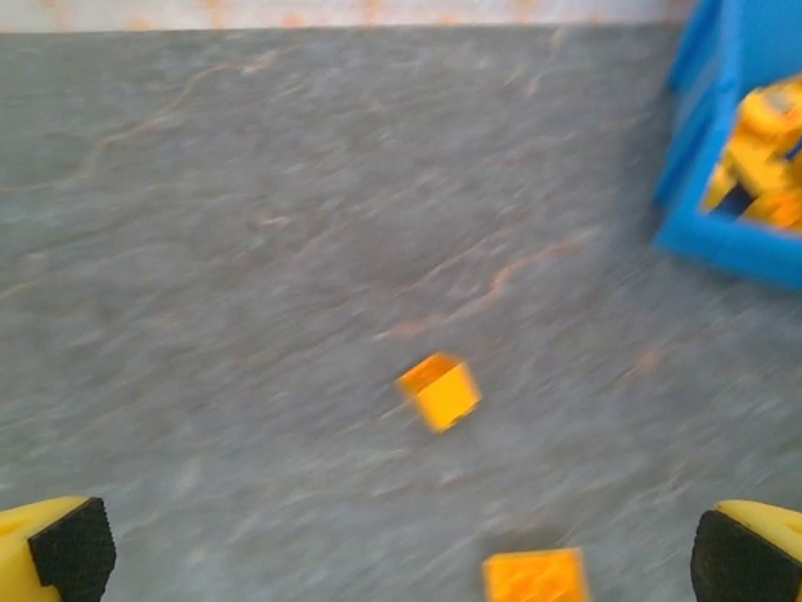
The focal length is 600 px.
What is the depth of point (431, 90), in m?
0.515
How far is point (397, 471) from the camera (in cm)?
36.4
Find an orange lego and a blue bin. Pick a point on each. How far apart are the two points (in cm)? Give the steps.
Orange lego: at (533, 585), depth ≈ 31.8 cm
Blue bin: at (781, 12), depth ≈ 47.3 cm
Gap across the image ≈ 44.8 cm
Depth gap = 47.3 - 31.8 = 15.5 cm
Distance = sqrt(gap across the image^2 + depth gap^2) = sqrt(44.8^2 + 15.5^2) = 47.4 cm
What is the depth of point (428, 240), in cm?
44.3
